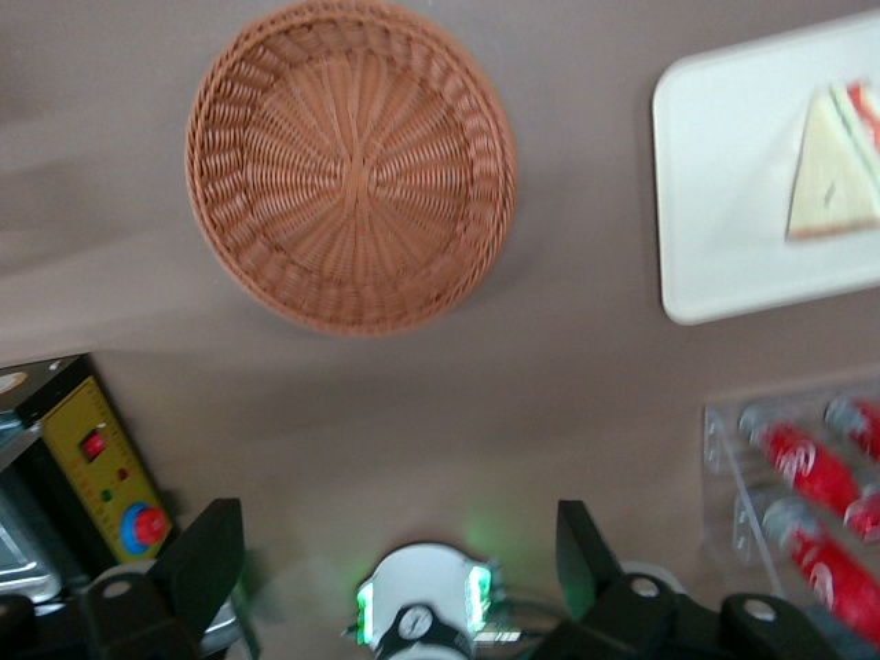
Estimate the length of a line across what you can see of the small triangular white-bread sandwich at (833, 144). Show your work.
Real span ≈ 14.8 cm
Edges: (833, 85), (833, 234)
Span in the image = 234 − 85 = 149 px
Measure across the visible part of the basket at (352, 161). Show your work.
Real span ≈ 28.7 cm
Edges: (187, 167), (514, 167)
Span in the image = 514 − 187 = 327 px
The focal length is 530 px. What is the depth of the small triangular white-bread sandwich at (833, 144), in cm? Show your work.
Depth = focal length × real span / span in the image = 530 × 14.8 / 149 = 52.6 cm
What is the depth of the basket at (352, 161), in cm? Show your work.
Depth = focal length × real span / span in the image = 530 × 28.7 / 327 = 46.5 cm
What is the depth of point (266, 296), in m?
0.520
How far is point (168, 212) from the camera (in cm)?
53.5
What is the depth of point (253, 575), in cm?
75.2
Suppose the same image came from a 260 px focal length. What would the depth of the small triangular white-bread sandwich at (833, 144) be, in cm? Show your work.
Depth = focal length × real span / span in the image = 260 × 14.8 / 149 = 25.8 cm
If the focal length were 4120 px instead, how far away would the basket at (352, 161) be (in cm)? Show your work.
Depth = focal length × real span / span in the image = 4120 × 28.7 / 327 = 361.6 cm
